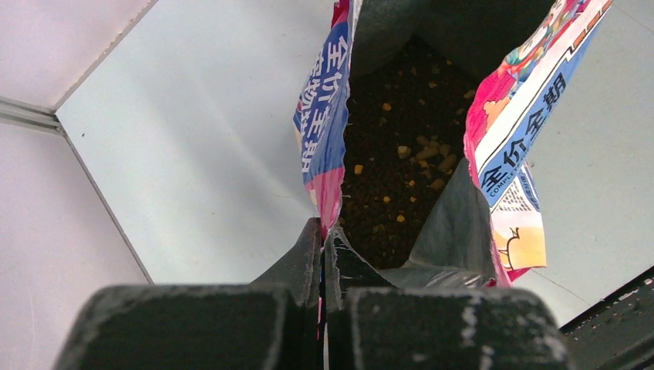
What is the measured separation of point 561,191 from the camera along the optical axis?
1.177 feet

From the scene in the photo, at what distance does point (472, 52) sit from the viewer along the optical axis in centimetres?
38.1

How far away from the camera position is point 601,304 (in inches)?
13.37

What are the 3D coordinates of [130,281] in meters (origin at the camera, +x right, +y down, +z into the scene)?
(-0.302, 0.146, 0.500)

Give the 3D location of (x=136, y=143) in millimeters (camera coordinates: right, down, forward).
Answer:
(-304, -67, 521)

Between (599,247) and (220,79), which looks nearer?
(599,247)

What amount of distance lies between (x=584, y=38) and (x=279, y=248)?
37.7 centimetres

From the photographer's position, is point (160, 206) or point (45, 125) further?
point (45, 125)

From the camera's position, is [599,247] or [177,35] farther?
[177,35]

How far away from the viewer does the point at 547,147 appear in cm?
36.5

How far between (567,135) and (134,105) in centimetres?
60.3

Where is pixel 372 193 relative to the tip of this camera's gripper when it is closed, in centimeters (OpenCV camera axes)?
(5.3, -0.9, 23.6)

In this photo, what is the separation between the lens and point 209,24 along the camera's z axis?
1.643ft

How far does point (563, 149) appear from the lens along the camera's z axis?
14.21 inches

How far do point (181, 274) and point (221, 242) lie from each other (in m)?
0.082

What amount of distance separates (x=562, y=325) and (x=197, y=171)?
49.2cm

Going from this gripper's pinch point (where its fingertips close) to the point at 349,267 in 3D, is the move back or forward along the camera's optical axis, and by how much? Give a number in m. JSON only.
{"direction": "back", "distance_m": 0.059}

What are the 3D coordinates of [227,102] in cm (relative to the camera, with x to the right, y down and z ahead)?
(-14.7, -12.1, 48.1)

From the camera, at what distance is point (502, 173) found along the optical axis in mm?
160

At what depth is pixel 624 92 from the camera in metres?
0.350

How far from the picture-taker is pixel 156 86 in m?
0.520

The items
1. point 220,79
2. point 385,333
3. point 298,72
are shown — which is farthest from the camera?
point 220,79

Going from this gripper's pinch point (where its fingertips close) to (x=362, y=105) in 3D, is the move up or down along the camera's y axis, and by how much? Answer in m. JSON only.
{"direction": "up", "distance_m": 0.114}

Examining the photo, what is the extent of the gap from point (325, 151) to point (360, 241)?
0.871ft

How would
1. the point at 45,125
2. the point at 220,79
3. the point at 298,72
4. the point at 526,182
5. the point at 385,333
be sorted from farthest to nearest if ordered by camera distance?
1. the point at 45,125
2. the point at 220,79
3. the point at 298,72
4. the point at 526,182
5. the point at 385,333

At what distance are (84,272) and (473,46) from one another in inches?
23.47

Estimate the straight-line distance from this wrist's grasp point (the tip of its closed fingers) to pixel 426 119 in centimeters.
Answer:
27.5
